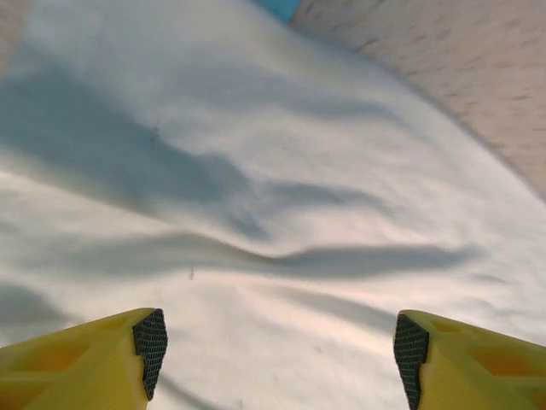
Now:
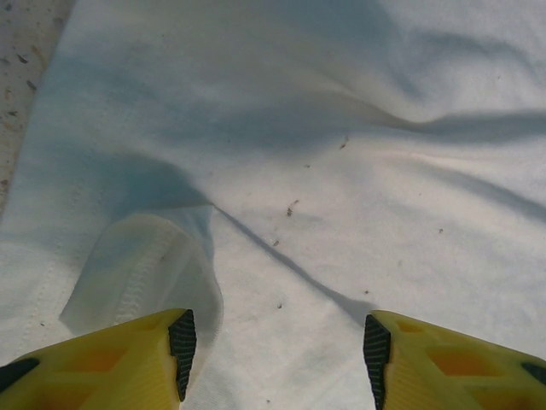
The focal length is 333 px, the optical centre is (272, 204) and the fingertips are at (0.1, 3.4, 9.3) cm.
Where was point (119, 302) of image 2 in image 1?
out of view
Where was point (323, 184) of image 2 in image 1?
[183, 305]
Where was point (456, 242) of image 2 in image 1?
[337, 359]
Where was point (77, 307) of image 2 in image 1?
out of view
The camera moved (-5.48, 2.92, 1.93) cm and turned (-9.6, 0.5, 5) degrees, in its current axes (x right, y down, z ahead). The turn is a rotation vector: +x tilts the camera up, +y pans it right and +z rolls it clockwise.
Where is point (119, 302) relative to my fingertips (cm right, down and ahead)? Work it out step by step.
Same point in image 1: out of view, so can't triangulate
Depth by eye ≈ 10.6 cm
Right of the camera = (x − centre x) × depth / focal length = (119 − 272) × 10.6 / 333 = -4.9 cm
Down from the camera = (y − centre y) × depth / focal length = (302 − 204) × 10.6 / 333 = 3.1 cm
From the fingertips = (right, down, depth) − fingertips = (-4.9, 3.1, 10.6) − (0.1, 3.4, 9.3) = (-5.0, -0.3, 1.3) cm
Would closing now pinch that exact spot? no
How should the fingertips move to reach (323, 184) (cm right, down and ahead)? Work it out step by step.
Same point in image 1: (183, 305)
Lens distortion: small
With the camera's turn undone = (183, 305) rotated by (9.6, -0.5, -5) degrees = (190, 254)
Disparity in x = 190 − 323 = -133 px
Pixels from centre = 190 − 272 = -82 px
Depth = (focal length × move right − pixels from centre × move ahead) / disparity = (333 × (-5.48) − (-82) × 1.93) / (-133) = (-1824.84 − (-158.26)) / (-133) = -1666.58 / (-133) = 12.5 cm
Right of the camera = (x − centre x) × depth / focal length = (323 − 272) × 12.5 / 333 = 1.9 cm
Down from the camera = (y − centre y) × depth / focal length = (184 − 204) × 12.5 / 333 = -0.8 cm
From the fingertips = (right, down, depth) − fingertips = (1.9, -0.8, 12.5) − (0.1, 3.4, 9.3) = (1.8, -4.2, 3.2) cm
Would closing now pinch that exact spot? no
